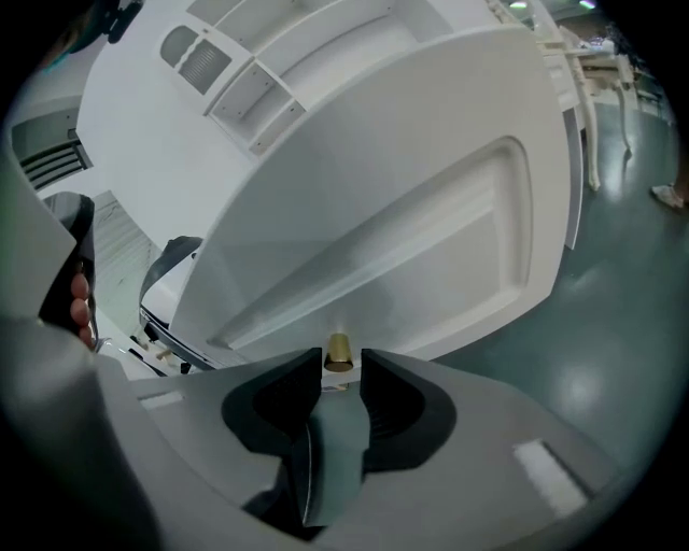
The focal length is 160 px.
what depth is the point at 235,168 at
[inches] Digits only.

26.5

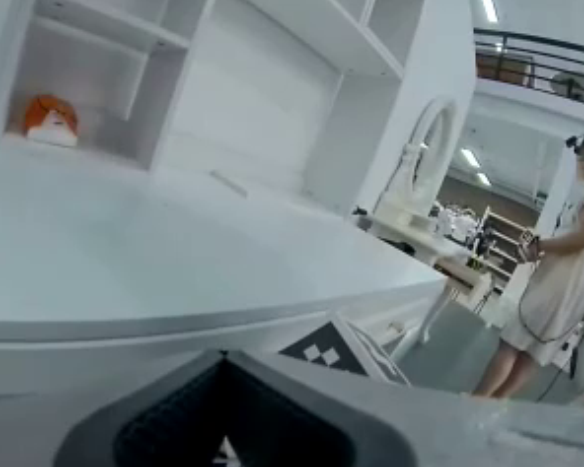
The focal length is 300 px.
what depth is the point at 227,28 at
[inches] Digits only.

25.4

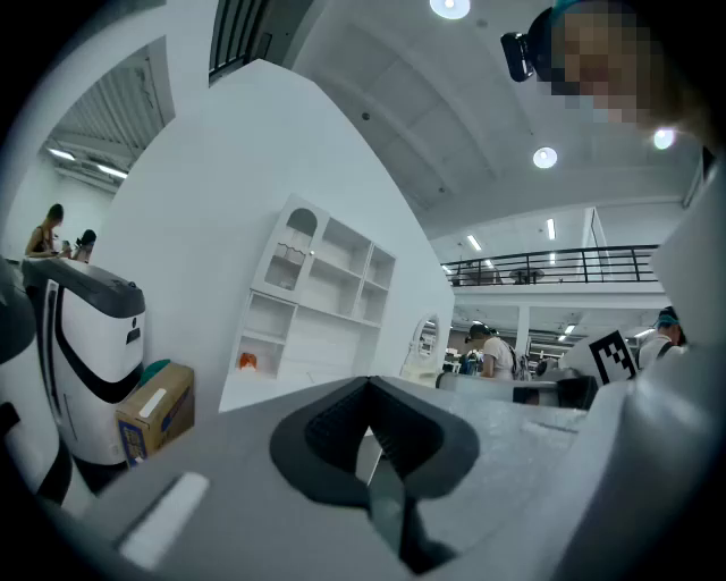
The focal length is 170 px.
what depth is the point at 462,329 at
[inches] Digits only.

204.9

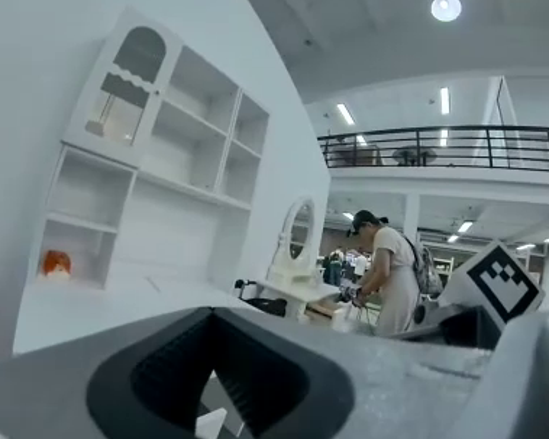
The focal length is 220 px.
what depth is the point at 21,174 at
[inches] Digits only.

17.6

